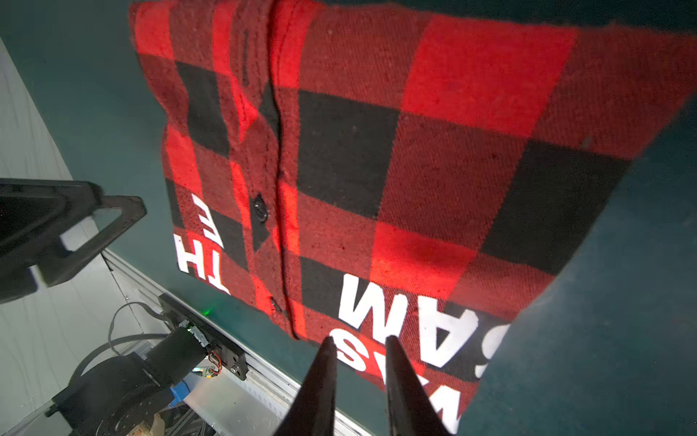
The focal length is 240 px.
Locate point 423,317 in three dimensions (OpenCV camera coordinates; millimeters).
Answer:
(42, 59, 146)

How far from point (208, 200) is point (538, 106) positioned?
21.6 cm

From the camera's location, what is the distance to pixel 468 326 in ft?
0.445

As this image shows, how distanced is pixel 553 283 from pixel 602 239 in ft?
0.095

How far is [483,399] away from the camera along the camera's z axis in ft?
0.572

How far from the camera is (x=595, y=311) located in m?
0.118

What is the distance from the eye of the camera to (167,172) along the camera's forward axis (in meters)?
0.218

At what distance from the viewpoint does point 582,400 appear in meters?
0.139

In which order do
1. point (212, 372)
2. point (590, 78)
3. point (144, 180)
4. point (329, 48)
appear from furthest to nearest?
point (212, 372), point (144, 180), point (329, 48), point (590, 78)

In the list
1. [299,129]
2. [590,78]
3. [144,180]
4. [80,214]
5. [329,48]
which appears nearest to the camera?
[590,78]

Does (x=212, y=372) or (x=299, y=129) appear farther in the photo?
(x=212, y=372)

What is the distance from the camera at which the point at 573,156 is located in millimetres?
86

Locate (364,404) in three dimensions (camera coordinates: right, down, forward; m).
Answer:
(0.012, 0.189, 0.255)

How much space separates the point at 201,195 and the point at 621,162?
0.249 metres

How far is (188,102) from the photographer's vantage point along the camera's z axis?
0.155 metres

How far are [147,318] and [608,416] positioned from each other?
2.390 ft

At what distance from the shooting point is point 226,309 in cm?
33.2

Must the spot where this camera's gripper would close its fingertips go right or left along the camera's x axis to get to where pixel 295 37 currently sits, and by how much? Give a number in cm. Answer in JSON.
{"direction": "left", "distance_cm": 2.3}

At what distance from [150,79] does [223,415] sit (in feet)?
2.370

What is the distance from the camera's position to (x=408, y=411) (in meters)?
0.066

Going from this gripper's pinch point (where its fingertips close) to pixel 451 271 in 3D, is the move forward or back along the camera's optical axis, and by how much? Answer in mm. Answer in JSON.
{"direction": "forward", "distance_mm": 32}

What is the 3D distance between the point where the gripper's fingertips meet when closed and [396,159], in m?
0.076

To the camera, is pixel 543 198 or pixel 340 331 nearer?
pixel 543 198

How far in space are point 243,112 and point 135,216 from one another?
0.134 metres

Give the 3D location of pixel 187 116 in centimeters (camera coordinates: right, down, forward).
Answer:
(-11.0, -5.9, 16.2)

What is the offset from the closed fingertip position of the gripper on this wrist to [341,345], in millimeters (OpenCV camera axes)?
(-8, 50, 101)
